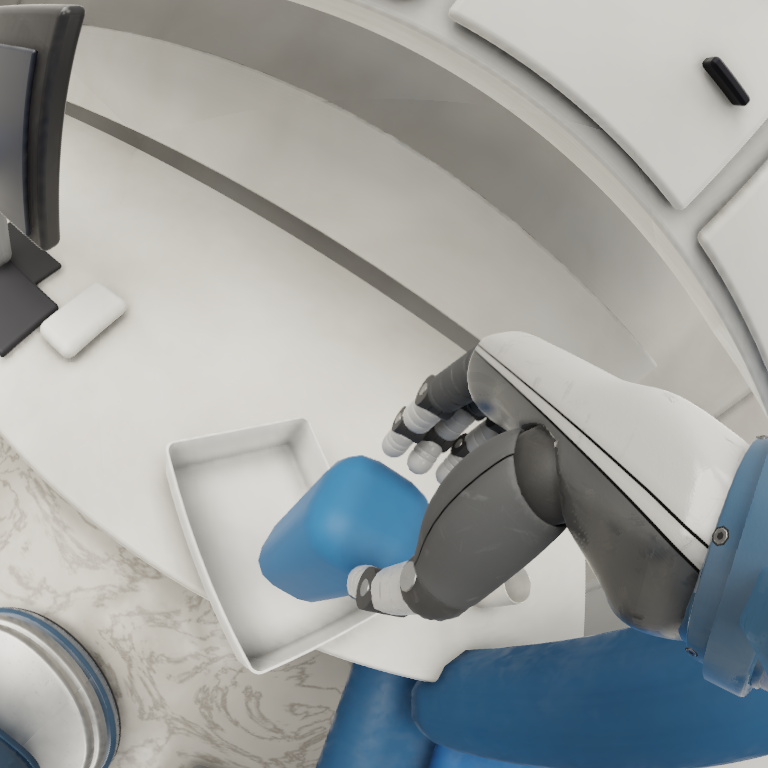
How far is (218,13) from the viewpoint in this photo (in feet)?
1.983

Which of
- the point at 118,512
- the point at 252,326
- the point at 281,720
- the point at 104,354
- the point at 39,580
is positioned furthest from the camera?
the point at 281,720

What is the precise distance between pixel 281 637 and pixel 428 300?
78.5 cm

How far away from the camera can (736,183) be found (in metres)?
0.233

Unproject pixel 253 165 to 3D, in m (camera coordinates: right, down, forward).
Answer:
(-0.326, -0.546, 0.754)

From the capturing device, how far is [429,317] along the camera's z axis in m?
1.180

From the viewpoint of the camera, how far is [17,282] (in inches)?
15.28

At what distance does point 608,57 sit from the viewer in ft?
0.657

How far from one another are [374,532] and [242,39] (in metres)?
1.276

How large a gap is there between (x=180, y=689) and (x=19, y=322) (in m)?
1.179

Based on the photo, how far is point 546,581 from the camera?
2.138 feet

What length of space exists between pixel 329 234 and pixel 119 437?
0.663 meters

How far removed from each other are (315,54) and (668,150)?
93.7cm

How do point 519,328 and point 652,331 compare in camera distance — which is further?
point 652,331

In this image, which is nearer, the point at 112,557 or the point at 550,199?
the point at 550,199

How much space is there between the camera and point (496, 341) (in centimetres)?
15.1

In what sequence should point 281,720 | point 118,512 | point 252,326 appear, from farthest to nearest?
point 281,720 → point 252,326 → point 118,512

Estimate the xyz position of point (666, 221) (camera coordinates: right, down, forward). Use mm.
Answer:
(332, -191, 305)

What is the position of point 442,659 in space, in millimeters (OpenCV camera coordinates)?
(93, 436, 454)

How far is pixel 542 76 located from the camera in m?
0.245

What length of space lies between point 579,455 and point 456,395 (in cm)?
11.6

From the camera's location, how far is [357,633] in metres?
0.427

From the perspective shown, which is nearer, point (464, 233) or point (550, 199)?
point (464, 233)
